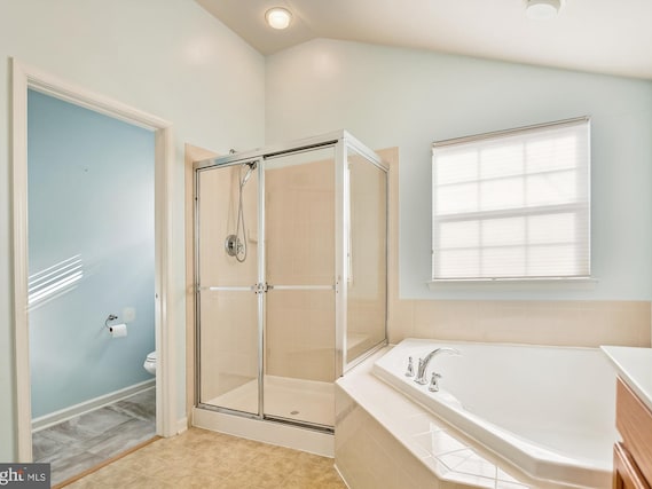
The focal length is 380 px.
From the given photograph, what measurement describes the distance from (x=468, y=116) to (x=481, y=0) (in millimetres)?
829

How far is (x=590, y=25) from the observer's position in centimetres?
178

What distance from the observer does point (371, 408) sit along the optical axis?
166cm

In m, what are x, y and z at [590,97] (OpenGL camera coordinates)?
(1.59, 0.88, -2.25)

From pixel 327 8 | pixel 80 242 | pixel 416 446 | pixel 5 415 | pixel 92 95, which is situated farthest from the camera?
pixel 80 242

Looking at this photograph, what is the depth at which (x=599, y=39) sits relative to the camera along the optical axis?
1.87m

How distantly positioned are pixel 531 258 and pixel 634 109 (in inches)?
40.2

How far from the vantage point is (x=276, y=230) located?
8.53 ft

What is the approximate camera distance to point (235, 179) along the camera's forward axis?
8.64 ft

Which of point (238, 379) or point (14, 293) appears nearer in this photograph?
point (14, 293)

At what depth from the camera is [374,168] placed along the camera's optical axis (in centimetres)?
267

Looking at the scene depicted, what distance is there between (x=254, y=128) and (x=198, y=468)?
8.40 ft

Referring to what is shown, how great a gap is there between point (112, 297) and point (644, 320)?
3.76 meters

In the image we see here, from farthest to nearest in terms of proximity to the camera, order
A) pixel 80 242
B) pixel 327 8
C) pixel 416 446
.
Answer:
1. pixel 80 242
2. pixel 327 8
3. pixel 416 446

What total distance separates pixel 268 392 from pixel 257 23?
271 centimetres

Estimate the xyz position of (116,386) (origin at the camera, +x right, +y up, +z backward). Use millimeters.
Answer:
(-1730, -1175, -3222)

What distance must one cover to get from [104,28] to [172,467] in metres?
2.43

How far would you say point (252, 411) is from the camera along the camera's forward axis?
2468 millimetres

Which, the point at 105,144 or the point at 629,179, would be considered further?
the point at 105,144

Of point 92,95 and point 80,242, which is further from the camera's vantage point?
point 80,242

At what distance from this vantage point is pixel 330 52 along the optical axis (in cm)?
311

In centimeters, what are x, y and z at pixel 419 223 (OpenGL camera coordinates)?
(68, 15, -272)

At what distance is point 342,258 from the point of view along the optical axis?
2230mm
